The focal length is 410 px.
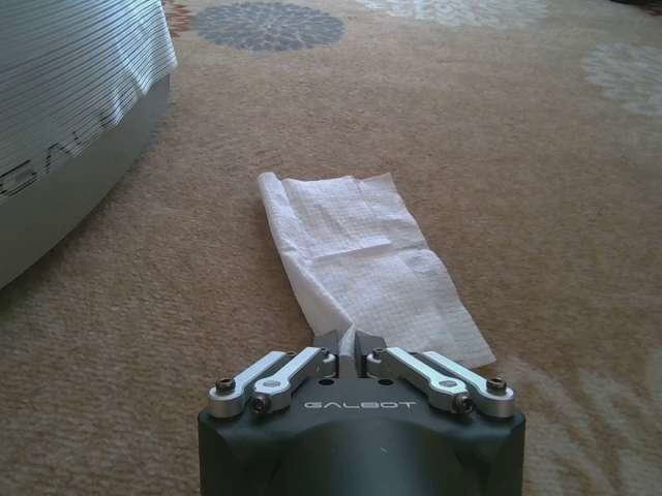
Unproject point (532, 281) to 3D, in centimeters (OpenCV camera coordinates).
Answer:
(14.4, 2.2, 28.2)

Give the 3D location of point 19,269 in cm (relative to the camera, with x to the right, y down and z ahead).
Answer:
(-17.3, 1.0, 22.6)

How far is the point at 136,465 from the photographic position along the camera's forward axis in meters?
0.184

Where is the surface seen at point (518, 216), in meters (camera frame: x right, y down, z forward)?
(0.160, -0.029, 0.335)

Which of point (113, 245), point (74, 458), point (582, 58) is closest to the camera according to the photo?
point (74, 458)

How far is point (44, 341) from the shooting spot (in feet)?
0.734

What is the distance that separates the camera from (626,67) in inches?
24.67

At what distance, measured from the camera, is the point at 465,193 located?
1.156 ft

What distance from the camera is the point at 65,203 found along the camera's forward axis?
0.244m

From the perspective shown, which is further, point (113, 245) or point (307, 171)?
point (307, 171)

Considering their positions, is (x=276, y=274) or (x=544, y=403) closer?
(x=544, y=403)

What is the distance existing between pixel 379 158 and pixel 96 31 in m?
0.240

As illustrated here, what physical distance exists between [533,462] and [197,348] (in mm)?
184

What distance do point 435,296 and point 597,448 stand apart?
4.43 inches

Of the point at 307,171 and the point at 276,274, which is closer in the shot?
the point at 276,274

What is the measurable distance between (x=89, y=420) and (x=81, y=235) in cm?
14.0

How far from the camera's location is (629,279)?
0.954 ft

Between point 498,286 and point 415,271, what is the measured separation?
0.059 m

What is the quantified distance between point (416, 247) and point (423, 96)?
0.277 metres

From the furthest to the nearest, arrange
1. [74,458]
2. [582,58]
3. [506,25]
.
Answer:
1. [506,25]
2. [582,58]
3. [74,458]

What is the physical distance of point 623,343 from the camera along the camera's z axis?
0.250 meters

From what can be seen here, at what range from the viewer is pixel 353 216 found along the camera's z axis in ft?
1.026

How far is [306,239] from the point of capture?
0.951 ft
